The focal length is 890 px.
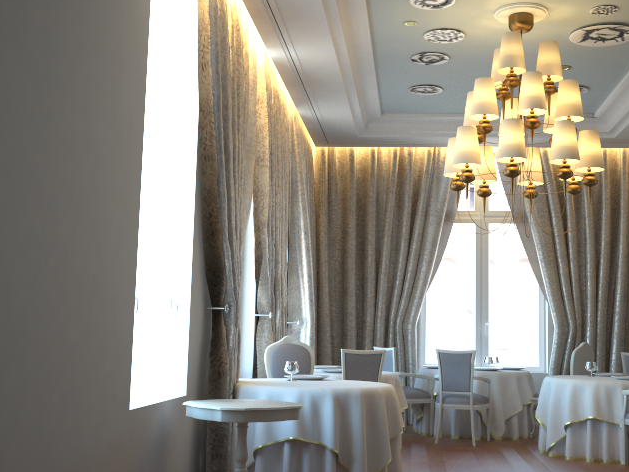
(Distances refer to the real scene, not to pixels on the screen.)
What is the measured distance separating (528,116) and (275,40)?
2.55 metres

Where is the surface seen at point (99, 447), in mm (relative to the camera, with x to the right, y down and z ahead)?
(-1170, 1151, 4884)

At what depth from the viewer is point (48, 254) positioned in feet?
13.6

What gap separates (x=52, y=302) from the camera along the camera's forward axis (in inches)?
166

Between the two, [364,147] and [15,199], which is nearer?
[15,199]

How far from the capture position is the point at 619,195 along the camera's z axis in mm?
13008

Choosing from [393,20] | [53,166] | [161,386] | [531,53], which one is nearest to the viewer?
[53,166]

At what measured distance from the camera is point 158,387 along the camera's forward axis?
6768mm

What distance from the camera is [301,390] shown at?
6.95 meters

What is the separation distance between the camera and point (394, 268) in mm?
13141

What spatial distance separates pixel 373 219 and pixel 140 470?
26.0 feet

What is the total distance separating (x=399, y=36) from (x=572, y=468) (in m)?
4.66

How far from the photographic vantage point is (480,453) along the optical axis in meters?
9.68

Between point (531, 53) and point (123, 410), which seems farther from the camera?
point (531, 53)

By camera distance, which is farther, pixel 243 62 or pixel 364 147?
pixel 364 147

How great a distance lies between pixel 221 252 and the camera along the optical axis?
716 centimetres

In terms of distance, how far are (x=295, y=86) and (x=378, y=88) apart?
4.52ft

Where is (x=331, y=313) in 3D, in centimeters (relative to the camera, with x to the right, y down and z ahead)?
(26, 116, 1327)

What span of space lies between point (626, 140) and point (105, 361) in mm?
9500

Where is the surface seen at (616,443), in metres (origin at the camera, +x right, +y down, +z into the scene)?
(3.15, 2.16, 9.22)

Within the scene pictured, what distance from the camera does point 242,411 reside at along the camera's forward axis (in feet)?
18.9

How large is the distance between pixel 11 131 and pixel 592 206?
34.5 ft

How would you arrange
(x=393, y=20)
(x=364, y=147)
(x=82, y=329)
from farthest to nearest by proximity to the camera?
(x=364, y=147) → (x=393, y=20) → (x=82, y=329)
